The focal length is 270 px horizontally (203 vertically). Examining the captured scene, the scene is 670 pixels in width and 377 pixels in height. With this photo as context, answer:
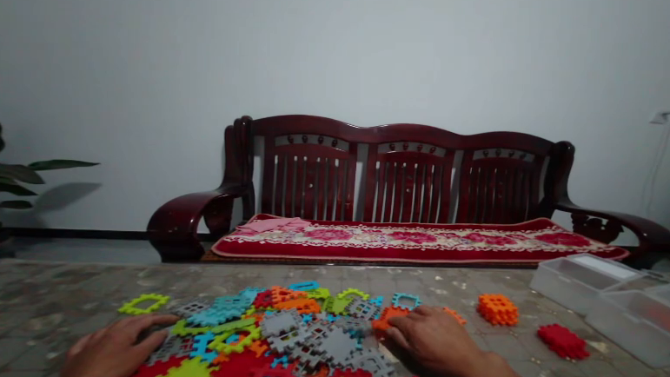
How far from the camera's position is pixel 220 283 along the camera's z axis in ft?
1.807

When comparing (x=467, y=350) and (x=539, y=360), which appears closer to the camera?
(x=467, y=350)

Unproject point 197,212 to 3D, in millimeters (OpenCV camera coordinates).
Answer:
(-427, 105, 924)

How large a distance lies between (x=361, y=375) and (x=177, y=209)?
2.635 feet

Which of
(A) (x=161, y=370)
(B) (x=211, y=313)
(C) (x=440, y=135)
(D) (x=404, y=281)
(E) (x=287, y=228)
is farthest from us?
(C) (x=440, y=135)

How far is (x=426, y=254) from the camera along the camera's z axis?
0.910 metres

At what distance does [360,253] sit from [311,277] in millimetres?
368

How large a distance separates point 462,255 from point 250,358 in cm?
80.9

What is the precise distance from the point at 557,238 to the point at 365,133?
1.153 meters

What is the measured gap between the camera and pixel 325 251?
921 mm

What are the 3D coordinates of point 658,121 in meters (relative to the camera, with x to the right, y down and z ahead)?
(1.785, -0.502, 1.349)

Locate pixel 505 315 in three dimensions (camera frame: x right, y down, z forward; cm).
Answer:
(29.1, 28.9, 40.5)

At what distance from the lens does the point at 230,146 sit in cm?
136.9

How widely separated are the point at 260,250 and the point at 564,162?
62.31 inches

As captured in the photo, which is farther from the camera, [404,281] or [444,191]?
[444,191]

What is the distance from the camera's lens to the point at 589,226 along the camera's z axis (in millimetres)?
1131

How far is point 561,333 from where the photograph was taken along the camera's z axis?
0.360 meters

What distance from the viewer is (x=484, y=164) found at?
139.2 cm

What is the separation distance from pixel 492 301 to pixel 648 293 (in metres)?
0.288

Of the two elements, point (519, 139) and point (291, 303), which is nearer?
point (291, 303)

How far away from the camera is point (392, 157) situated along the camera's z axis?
1.398m

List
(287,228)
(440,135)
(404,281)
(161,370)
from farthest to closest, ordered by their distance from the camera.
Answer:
1. (440,135)
2. (287,228)
3. (404,281)
4. (161,370)

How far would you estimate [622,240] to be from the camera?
3.128 ft
